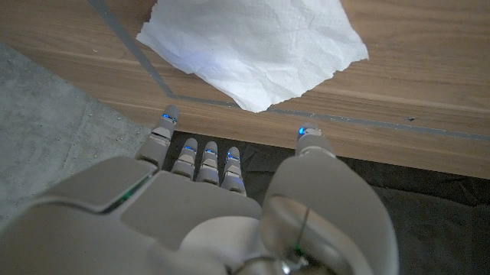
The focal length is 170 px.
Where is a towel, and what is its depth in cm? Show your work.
Pixel: (256, 46)
Edge pixels: (161, 56), (368, 56)
Apparent size = 368 - 161 = 207 px
True size ≈ 23.7 cm
Distance = focal length · true size / apparent size = 170 · 23.7 / 207 = 19.5 cm
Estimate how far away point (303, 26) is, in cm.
14.9
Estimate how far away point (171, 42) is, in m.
0.191
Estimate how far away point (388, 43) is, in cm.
15.7
